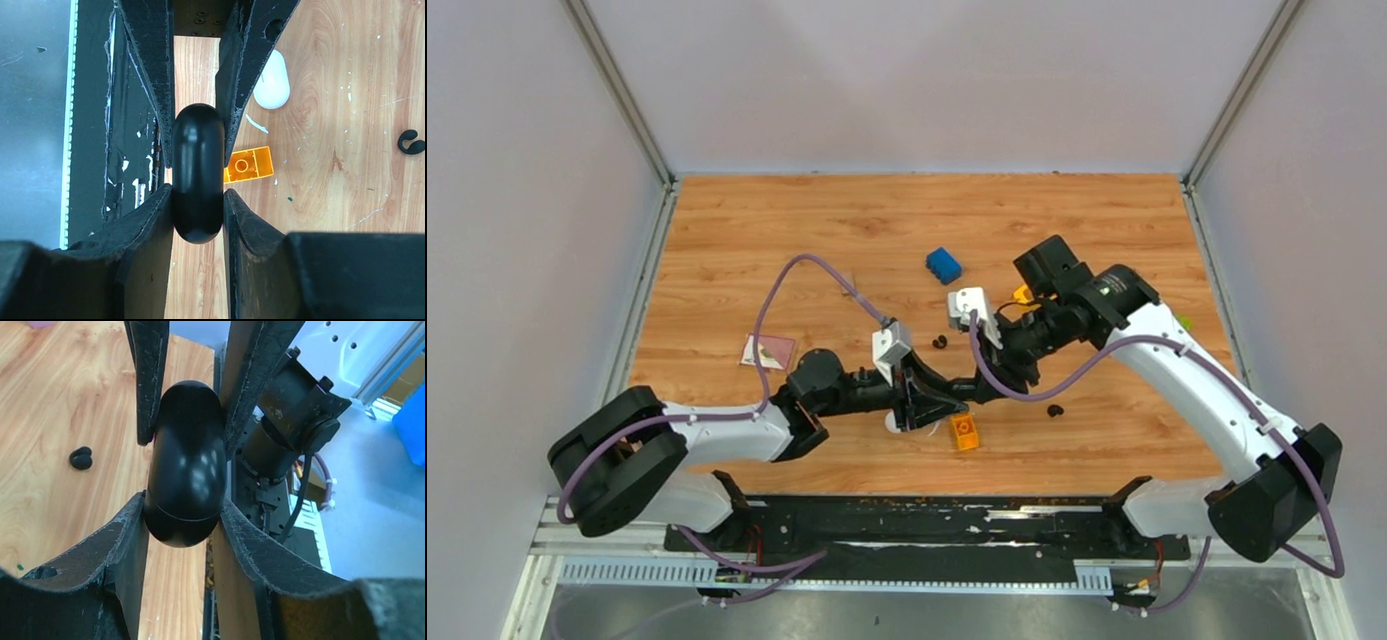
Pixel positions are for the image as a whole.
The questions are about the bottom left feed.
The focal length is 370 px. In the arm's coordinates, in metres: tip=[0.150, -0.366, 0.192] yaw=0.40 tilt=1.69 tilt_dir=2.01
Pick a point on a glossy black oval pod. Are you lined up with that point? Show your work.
Glossy black oval pod: at (185, 453)
Where the gripper would land if it went straight down: (181, 500)
Offset right in the picture ≈ -0.011 m
Offset up in the picture ≈ -0.013 m, after correcting for the viewing angle (in raw pixels, the point is above the landing spot)
Picture right, in the arm's axes = (cos(yaw), sin(yaw)) = (cos(0.40), sin(0.40)) = (0.921, 0.389)
Picture up, in the arm's axes = (-sin(yaw), cos(yaw)) = (-0.389, 0.921)
Move = offset right × picture right + offset up × picture up = -0.011 × (0.921, 0.389) + (-0.013) × (-0.389, 0.921) = (-0.005, -0.016) m
New position = tip + move = (0.150, -0.366) + (-0.005, -0.016) = (0.145, -0.382) m
Distance to move = √((-0.005)² + (-0.016)²) = 0.017 m
Lined up (within 0.02 m)? 0.017 < 0.02, so yes
